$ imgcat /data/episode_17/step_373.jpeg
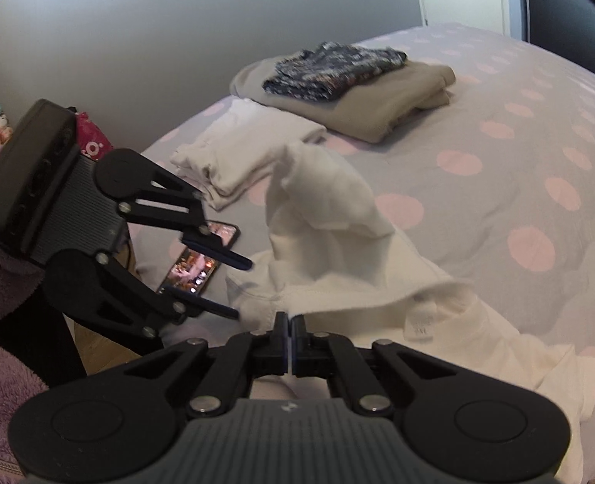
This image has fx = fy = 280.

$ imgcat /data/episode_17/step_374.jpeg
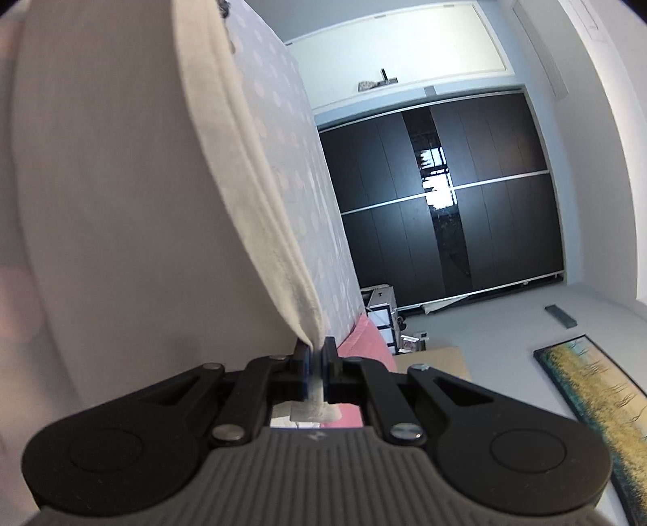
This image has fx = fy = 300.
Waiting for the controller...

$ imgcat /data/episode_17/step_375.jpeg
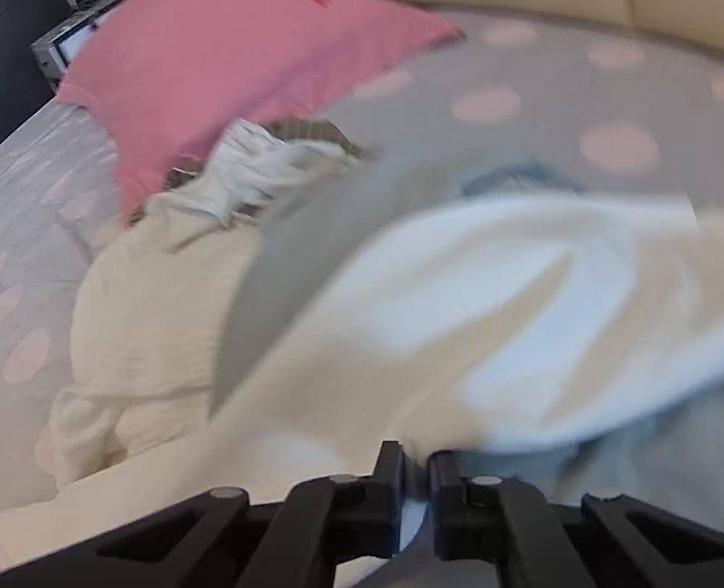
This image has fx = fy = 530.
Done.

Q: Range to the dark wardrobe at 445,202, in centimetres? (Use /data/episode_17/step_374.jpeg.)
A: In camera coordinates, the dark wardrobe at 445,202 has a depth of 233.4 cm.
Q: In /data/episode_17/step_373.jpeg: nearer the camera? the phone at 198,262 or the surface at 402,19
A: When the phone at 198,262 and the surface at 402,19 are compared by distance to the camera, the closer is the phone at 198,262.
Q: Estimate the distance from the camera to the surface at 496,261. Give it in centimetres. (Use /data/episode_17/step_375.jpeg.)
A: The surface at 496,261 appears at a camera distance of 19.7 cm.
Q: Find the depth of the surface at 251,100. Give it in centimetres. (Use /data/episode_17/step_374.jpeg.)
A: The depth of the surface at 251,100 is 79.8 cm.
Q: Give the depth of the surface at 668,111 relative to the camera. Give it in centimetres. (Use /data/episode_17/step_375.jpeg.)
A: The distance from the camera to the surface at 668,111 is 45.3 cm.
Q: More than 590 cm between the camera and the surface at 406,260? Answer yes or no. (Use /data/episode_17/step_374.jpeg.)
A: No.
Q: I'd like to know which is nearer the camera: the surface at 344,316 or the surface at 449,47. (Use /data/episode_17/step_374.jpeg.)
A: Of the surface at 344,316 and the surface at 449,47, the one in front from the camera's view is the surface at 344,316.
